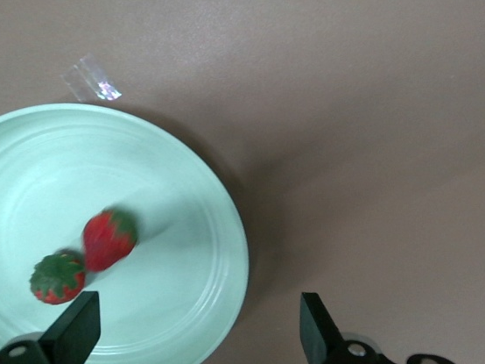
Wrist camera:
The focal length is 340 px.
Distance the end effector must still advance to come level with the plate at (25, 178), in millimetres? Around 51 millimetres to go.
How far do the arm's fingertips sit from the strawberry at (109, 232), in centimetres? My estimate: 7.8 centimetres.
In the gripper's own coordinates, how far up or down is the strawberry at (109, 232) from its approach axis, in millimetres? Shift 20 millimetres up.
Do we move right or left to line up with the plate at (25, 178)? Going by the photo, left.
